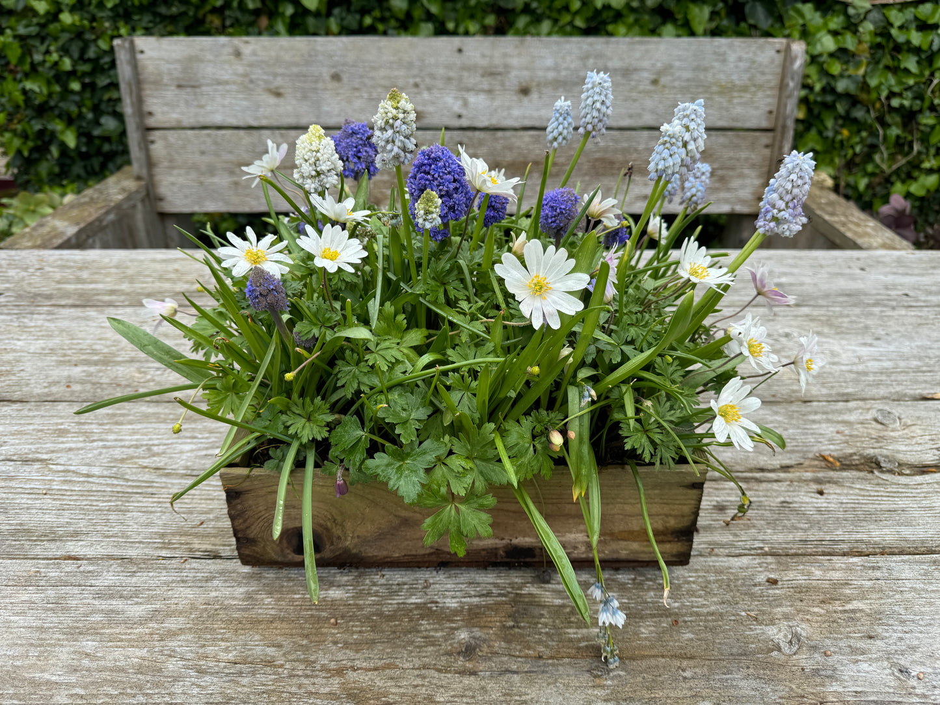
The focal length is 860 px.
Query: Could a parallel gripper set to 3 inches close around the wooden plank at x=434, y=93? True or false?
Result: false
Query: bigger one? the dark blue muscari flower at x=442, y=185 vs the wooden planter box
Tell me briefly.
Result: The wooden planter box is larger.
Query: the bench armrest at x=848, y=223 how wide
Roughly is fine. Tell me briefly.
Result: My estimate is 3 inches.
Query: In this picture, how far from the camera is the wooden planter box? Roughly is fine. Tell me briefly.
Result: Depth: 26 inches.
Query: Test: the dark blue muscari flower at x=442, y=185 width greater than 3 inches? True or false?
Result: false
Query: Let me know whether the green strap leaf at x=555, y=553 exceeds 1 inch in width. True or false?
Result: false
